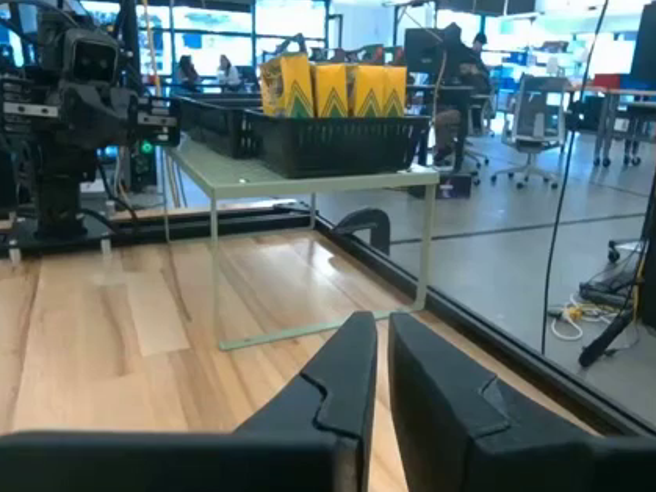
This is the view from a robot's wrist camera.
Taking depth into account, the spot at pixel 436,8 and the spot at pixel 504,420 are 489.5 cm apart.
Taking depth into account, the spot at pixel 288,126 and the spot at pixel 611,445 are 41.2 cm apart.
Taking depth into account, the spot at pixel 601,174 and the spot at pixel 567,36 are 152.2 cm apart.
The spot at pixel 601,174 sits 543.1 cm from the camera.
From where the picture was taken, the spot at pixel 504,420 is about 6.0 cm away.
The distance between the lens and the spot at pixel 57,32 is 55.9 cm.
